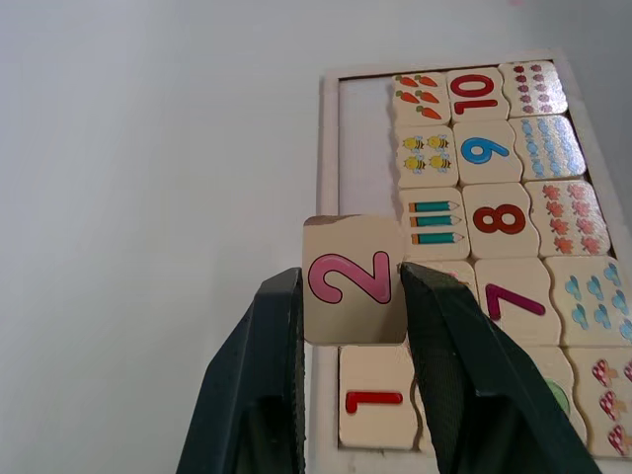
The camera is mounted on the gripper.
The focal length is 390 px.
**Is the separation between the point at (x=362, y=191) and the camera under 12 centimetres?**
No.

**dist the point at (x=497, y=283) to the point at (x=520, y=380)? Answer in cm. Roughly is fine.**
Approximately 11 centimetres.

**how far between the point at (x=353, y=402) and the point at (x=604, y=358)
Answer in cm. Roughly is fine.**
9 centimetres or so.

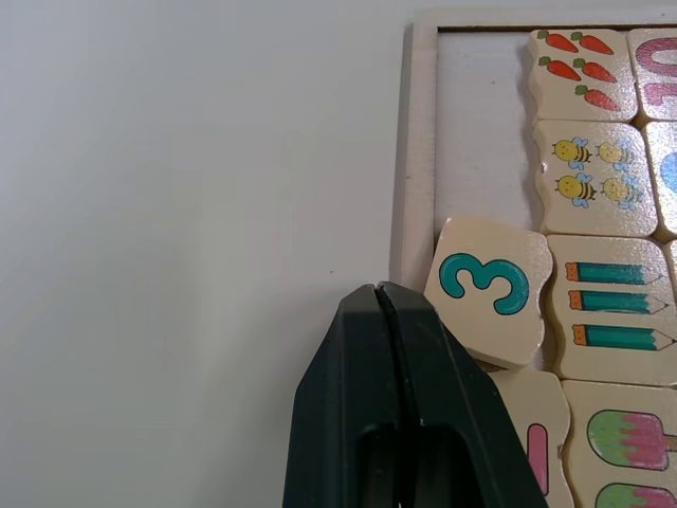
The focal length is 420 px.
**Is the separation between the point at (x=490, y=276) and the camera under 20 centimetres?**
Yes.

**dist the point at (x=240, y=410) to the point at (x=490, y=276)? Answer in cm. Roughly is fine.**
Approximately 7 centimetres.

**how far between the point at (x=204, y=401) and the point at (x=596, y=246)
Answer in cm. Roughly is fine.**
11 centimetres or so.

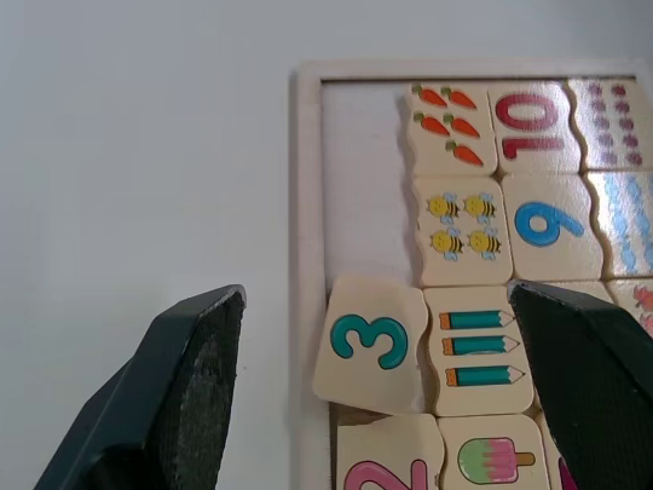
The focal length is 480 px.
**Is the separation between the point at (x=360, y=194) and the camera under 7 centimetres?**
No.

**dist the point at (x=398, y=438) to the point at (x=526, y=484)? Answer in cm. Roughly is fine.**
Approximately 4 centimetres.

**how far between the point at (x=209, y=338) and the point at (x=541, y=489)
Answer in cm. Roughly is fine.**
10 centimetres or so.

